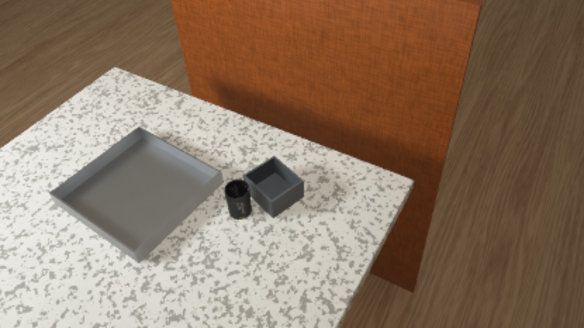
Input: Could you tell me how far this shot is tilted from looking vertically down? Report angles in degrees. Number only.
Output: 43
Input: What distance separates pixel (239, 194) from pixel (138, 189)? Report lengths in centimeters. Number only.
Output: 22
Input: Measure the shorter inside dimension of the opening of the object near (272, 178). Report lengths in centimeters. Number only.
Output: 7
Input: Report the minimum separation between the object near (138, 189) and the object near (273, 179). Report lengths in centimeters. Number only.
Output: 5
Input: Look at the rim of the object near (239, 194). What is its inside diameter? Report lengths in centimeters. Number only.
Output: 5
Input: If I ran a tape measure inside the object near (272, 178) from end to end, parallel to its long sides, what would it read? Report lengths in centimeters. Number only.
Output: 9
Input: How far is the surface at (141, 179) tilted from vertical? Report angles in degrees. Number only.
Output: 90
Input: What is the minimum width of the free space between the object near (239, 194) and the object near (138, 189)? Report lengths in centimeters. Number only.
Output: 5
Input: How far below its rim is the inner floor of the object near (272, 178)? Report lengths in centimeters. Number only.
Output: 5
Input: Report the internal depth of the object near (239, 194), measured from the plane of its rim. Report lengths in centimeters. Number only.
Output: 6
